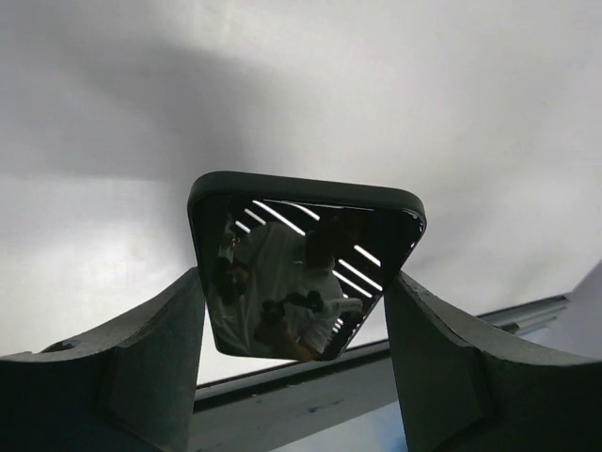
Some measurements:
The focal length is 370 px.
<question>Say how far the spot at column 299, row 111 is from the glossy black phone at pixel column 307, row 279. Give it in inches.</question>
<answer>~3.8 inches</answer>
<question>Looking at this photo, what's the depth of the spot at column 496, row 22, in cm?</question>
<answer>~20.8 centimetres</answer>
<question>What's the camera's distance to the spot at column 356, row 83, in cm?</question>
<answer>~18.9 centimetres</answer>
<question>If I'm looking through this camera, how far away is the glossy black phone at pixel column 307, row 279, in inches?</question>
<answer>~4.9 inches</answer>
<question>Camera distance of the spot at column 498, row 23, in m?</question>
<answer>~0.209 metres</answer>
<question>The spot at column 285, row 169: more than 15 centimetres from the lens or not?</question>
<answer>yes</answer>
